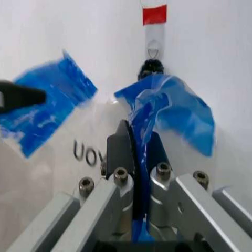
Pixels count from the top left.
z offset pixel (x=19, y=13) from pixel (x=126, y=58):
10.0 centimetres
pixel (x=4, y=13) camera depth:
53.8 centimetres
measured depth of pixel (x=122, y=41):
40.4 centimetres
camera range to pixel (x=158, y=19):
36.1 centimetres
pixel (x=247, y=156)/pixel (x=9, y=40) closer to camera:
pixel (x=247, y=156)
